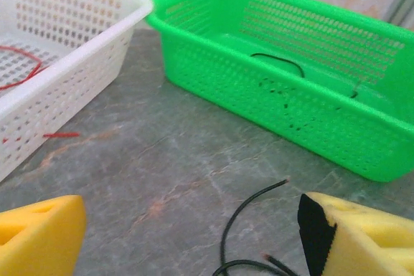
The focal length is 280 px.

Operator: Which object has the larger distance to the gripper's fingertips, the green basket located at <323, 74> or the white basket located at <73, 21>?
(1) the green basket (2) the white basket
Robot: (1)
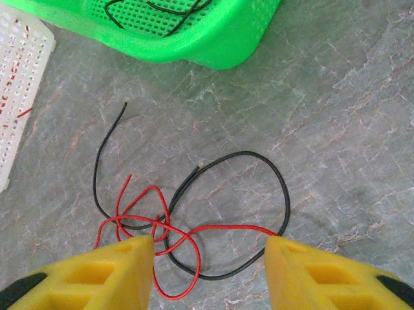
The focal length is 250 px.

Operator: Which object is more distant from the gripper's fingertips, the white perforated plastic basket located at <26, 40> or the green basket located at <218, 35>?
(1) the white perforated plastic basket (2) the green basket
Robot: (1)
